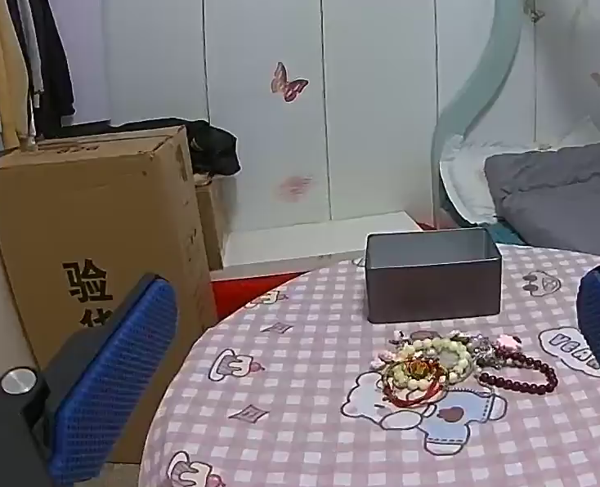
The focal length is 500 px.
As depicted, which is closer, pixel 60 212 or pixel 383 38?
pixel 60 212

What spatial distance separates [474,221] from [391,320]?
41.17 inches

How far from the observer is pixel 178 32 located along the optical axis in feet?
5.00

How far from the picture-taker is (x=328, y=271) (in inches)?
26.15

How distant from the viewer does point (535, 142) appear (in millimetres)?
1718

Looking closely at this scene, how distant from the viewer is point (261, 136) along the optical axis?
1.66 m

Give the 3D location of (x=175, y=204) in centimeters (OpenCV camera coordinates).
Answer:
(-26.1, -7.3, 103.8)

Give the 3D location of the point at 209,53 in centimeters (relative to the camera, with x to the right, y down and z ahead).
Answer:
(-30.8, -60.4, 155.4)

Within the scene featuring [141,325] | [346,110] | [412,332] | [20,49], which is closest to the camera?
[141,325]

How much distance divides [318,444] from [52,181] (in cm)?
82.9

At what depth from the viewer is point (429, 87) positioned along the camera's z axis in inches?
64.30

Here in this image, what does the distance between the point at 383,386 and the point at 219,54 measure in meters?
1.39

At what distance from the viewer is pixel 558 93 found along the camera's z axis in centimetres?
165.5

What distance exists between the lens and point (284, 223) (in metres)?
1.78

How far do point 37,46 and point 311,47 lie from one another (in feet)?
2.89

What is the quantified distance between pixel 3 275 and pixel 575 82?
6.441 feet

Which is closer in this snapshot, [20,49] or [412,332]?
[412,332]

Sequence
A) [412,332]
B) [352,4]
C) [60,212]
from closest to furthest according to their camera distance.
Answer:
[412,332] → [60,212] → [352,4]

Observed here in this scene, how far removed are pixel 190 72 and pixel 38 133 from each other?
0.55 m

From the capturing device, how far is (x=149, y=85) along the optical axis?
1576 mm

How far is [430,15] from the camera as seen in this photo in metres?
1.54

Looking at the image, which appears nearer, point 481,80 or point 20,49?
point 20,49

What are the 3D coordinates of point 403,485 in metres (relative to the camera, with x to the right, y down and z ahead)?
(0.064, 0.173, 0.321)
